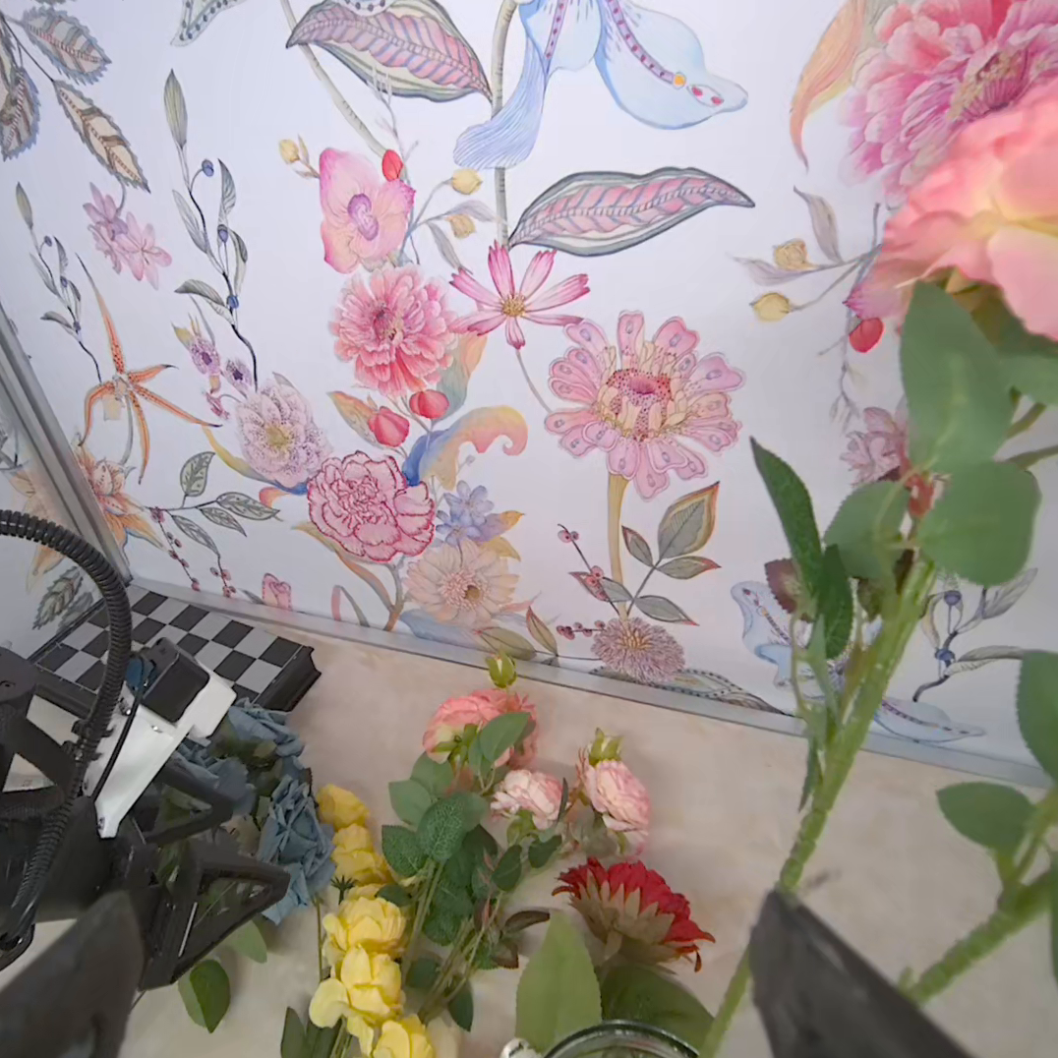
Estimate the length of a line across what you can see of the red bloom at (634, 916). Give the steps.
True size ≈ 6.1 cm
Endpoints: (605, 950), (665, 882)
Size in pixels = sqrt((665 - 605)^2 + (950 - 882)^2) = 91 px
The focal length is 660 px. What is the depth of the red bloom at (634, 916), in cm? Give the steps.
Depth = focal length * true size / size in pixels = 660 * 6.1 / 91 = 44.2 cm
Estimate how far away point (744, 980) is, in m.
0.23
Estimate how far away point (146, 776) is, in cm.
33.2
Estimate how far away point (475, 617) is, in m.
0.73
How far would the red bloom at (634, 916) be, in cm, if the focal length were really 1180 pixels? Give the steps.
Depth = focal length * true size / size in pixels = 1180 * 6.1 / 91 = 79.1 cm
